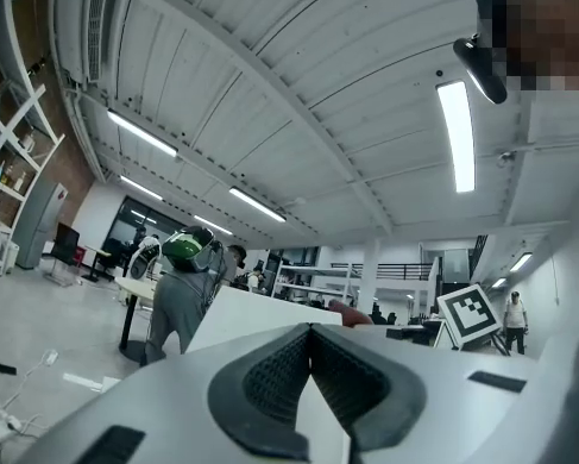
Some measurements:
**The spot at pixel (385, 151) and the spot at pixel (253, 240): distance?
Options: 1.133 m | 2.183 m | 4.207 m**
4.207 m

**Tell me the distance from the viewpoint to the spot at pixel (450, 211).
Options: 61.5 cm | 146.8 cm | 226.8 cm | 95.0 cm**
226.8 cm

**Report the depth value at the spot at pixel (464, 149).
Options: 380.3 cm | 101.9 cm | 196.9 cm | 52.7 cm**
101.9 cm

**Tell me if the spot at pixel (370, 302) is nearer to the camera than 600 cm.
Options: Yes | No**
Yes

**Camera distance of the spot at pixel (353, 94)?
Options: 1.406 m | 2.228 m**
1.406 m

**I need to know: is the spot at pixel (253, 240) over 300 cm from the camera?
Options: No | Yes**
Yes

